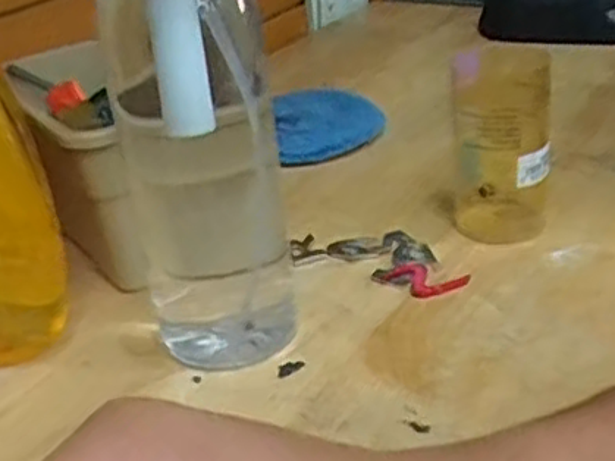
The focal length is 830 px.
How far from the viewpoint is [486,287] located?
41.9 centimetres

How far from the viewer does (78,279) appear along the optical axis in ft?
1.511

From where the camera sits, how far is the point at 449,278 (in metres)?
0.428

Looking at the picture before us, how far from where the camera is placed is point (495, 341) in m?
0.385

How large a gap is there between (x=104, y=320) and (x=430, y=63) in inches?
15.72

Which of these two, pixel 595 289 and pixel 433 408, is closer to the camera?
pixel 433 408

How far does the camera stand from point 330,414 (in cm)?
34.8

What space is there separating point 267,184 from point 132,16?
0.305 feet

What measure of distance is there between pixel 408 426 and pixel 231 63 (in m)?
0.165

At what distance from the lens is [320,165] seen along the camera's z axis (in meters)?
0.556

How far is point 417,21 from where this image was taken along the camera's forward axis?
0.839 metres

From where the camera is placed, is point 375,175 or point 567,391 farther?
point 375,175

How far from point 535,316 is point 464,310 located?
33mm

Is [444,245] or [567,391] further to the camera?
[444,245]

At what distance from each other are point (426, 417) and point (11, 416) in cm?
18.3

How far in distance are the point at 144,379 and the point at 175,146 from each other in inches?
4.35

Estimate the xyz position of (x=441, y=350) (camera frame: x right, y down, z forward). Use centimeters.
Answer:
(6.1, 5.5, 38.2)

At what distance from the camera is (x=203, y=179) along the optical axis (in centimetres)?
36.0

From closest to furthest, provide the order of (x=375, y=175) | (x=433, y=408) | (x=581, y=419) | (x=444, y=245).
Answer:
(x=581, y=419) < (x=433, y=408) < (x=444, y=245) < (x=375, y=175)

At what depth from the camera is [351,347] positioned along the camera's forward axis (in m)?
0.388

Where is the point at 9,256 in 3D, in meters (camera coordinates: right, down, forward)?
(-0.146, 0.013, 0.409)

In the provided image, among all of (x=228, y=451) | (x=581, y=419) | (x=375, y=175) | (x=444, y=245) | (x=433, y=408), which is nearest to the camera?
(x=228, y=451)

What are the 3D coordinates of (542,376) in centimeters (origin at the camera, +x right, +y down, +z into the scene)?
(10.1, 6.3, 35.7)
